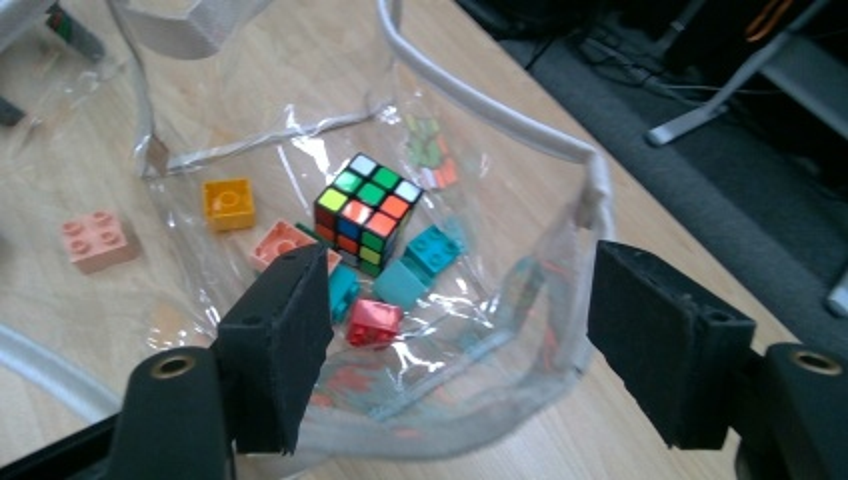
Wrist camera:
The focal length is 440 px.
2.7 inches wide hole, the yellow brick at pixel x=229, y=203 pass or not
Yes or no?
Yes
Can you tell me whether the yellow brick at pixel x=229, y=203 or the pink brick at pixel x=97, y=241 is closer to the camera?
The pink brick
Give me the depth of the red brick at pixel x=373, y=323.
11.1 inches
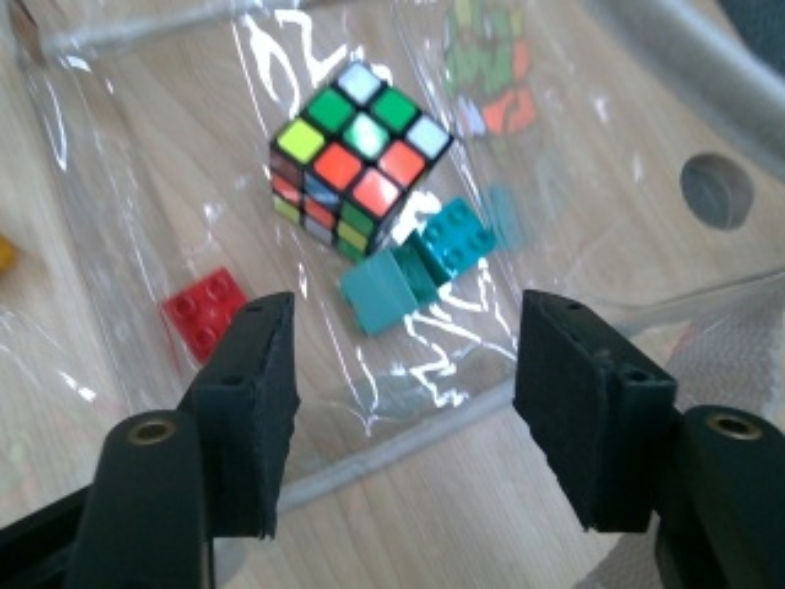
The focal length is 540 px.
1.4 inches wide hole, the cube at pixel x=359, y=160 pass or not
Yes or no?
No
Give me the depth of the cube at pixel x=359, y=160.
8.5 inches
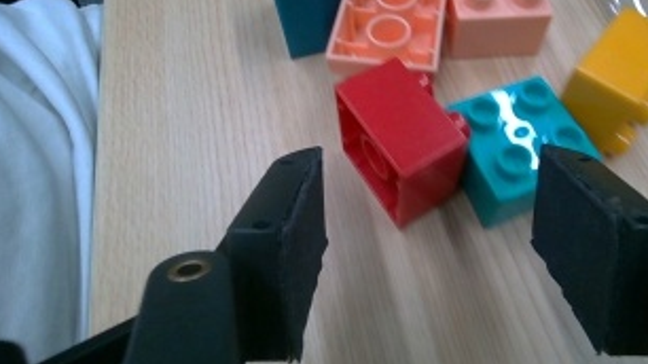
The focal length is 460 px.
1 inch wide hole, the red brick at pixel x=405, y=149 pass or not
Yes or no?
No
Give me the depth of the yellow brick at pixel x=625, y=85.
4.6 inches
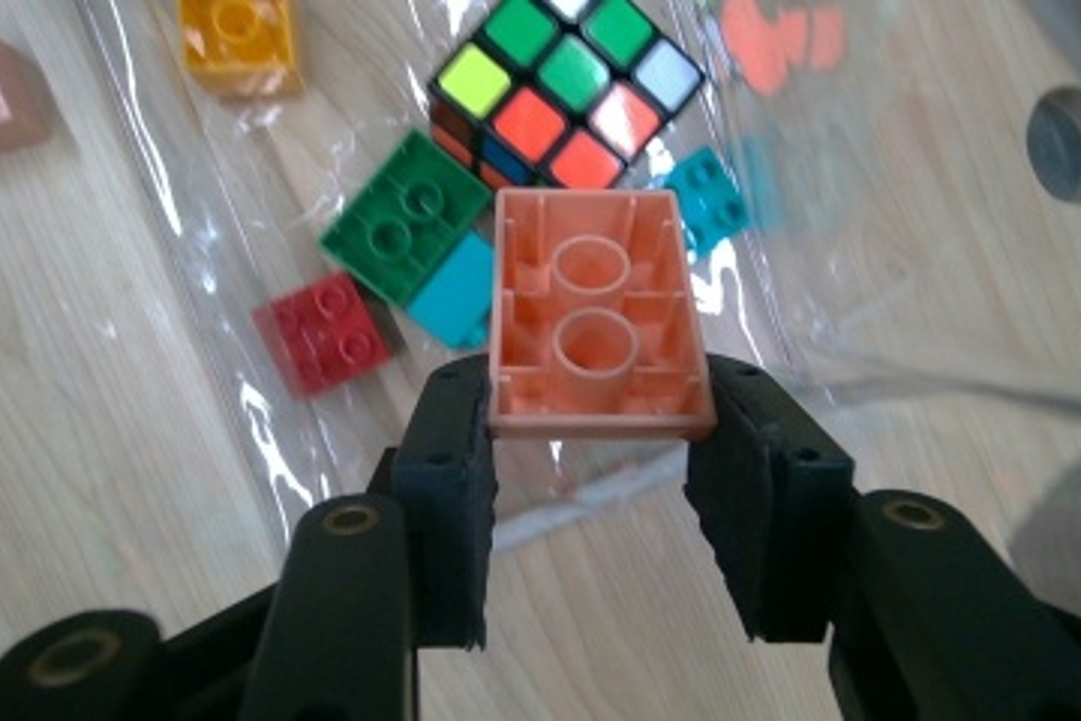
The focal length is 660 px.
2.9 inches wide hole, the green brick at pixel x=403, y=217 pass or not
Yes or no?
Yes
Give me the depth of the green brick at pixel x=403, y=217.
8.1 inches
